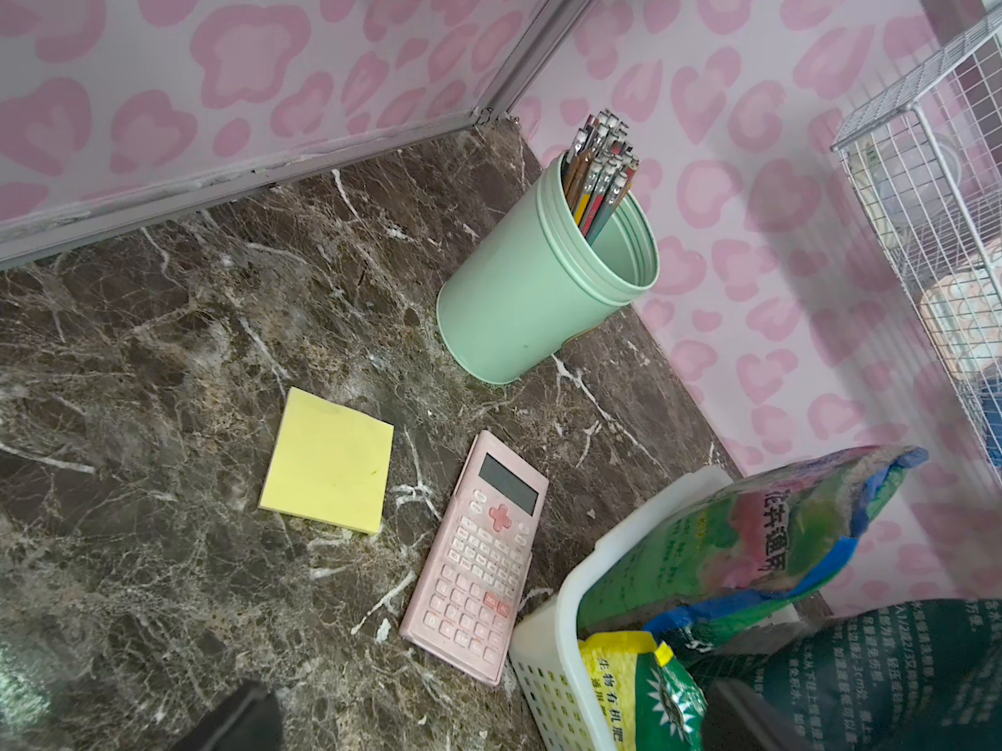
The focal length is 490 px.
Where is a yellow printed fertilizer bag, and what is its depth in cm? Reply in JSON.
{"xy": [650, 699], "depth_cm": 26.9}
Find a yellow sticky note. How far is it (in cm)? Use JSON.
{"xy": [330, 460], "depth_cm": 32.0}
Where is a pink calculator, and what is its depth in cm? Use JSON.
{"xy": [461, 614], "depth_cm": 33.4}
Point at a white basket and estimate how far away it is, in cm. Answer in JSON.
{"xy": [548, 683], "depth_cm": 31.3}
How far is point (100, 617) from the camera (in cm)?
23.5
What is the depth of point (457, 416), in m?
0.41
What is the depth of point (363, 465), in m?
0.33
